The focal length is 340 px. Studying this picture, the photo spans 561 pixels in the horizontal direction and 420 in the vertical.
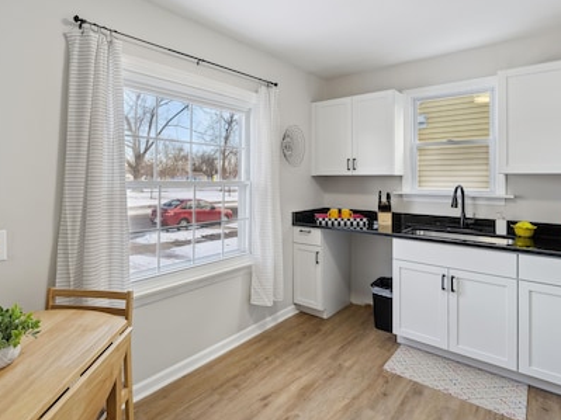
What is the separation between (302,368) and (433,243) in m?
1.42

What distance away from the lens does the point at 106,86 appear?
5.87 ft

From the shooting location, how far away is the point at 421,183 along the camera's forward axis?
12.0ft

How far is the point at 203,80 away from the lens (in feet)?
8.11

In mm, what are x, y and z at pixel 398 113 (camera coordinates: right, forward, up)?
(1140, 3463, 984)

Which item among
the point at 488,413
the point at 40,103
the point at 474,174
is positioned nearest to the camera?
the point at 40,103

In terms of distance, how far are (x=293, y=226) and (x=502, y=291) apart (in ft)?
5.81

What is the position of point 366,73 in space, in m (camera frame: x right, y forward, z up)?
(0.93, 3.83, 1.55)

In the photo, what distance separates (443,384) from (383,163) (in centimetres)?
190

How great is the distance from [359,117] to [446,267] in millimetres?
1647

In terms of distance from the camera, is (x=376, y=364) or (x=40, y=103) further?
(x=376, y=364)

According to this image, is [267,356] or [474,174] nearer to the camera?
[267,356]

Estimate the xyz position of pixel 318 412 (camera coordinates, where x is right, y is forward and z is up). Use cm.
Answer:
(21, 226, -125)

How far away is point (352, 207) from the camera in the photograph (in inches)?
158

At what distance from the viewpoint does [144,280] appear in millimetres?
2252

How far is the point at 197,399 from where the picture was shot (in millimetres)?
2264

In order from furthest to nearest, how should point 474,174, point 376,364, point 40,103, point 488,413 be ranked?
1. point 474,174
2. point 376,364
3. point 488,413
4. point 40,103

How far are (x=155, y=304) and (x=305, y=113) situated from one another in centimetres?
255

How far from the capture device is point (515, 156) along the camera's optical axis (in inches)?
116

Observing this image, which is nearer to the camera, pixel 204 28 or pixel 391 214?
pixel 204 28

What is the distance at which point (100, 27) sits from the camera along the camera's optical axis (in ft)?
5.86

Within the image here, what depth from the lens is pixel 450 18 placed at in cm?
260

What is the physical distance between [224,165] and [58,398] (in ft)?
6.89
